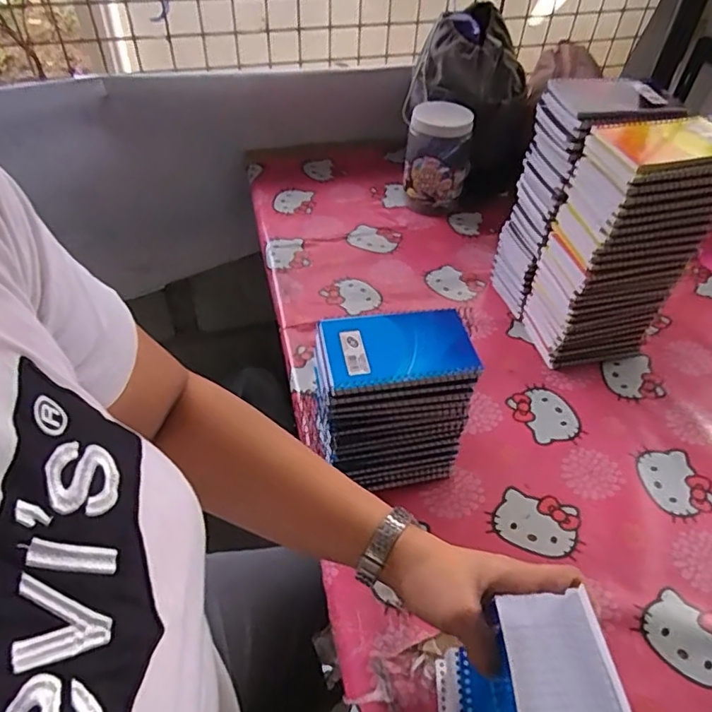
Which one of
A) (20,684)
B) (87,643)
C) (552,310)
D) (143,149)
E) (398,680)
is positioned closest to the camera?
(20,684)

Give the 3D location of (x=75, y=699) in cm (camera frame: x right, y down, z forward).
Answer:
(-10.4, 12.7, 20.7)

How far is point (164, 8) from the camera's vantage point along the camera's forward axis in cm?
89.5

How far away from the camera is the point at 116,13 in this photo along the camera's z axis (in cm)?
87.8

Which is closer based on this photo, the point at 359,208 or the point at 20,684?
the point at 20,684

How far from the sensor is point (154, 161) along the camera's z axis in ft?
3.365

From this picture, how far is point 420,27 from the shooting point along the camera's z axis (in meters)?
1.015

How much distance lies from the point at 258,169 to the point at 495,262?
482 mm

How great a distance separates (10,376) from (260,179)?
839 millimetres

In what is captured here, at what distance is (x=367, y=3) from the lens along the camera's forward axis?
0.964 metres

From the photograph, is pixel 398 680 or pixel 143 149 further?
pixel 143 149

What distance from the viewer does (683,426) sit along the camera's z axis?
2.156 feet

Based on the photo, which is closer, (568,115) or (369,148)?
(568,115)

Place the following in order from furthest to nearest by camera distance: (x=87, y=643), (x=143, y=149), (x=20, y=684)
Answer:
(x=143, y=149), (x=87, y=643), (x=20, y=684)

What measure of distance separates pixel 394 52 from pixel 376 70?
4.6 cm

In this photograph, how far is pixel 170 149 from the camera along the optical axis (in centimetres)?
102.8

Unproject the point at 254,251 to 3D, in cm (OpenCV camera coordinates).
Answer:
(-21.6, -22.2, 118.8)

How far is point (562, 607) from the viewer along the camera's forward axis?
358 mm

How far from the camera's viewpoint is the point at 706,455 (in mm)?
631

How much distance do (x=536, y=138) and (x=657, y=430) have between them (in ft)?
1.223

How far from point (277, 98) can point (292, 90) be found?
0.100ft

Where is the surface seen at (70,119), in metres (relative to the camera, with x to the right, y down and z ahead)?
(-0.475, -0.395, 0.930)

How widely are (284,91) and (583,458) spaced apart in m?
0.814
